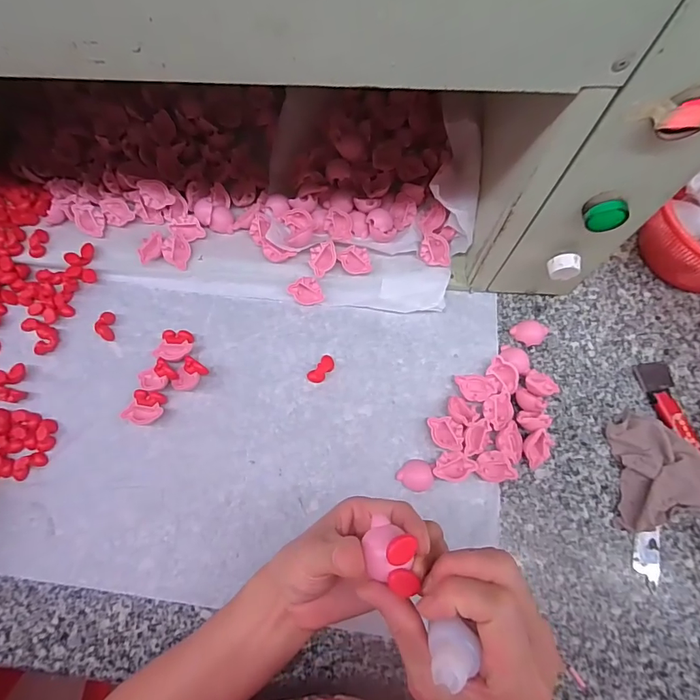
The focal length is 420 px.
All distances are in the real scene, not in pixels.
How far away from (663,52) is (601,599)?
390 millimetres

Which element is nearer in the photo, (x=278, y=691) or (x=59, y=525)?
(x=278, y=691)

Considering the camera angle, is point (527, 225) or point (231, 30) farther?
point (527, 225)

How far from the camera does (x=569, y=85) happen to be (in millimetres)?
250

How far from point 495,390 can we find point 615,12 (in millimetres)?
278

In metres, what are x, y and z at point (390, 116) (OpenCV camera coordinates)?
(0.043, -0.261, 0.495)

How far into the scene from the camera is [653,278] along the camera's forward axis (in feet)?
1.585

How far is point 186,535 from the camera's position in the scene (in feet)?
1.190

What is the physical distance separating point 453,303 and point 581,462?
7.72 inches

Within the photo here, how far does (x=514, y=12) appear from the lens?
0.216m

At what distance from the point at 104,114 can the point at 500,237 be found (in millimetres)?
437

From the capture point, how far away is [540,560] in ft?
1.226

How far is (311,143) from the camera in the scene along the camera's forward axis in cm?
48.6

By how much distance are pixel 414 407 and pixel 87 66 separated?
1.165 feet

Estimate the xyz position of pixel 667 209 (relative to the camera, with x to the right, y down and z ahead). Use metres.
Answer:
(0.296, -0.130, 0.427)

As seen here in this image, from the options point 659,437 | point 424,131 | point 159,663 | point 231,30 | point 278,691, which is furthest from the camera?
point 424,131

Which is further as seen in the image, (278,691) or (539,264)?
(539,264)

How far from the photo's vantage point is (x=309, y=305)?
17.75 inches

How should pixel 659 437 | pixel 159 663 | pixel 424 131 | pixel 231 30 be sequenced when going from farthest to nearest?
pixel 424 131, pixel 659 437, pixel 159 663, pixel 231 30

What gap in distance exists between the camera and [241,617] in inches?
10.63

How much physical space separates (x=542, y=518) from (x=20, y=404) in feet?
1.680

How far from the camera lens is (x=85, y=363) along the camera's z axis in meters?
0.417

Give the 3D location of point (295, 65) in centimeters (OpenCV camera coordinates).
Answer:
(-3.1, -15.6, 23.9)
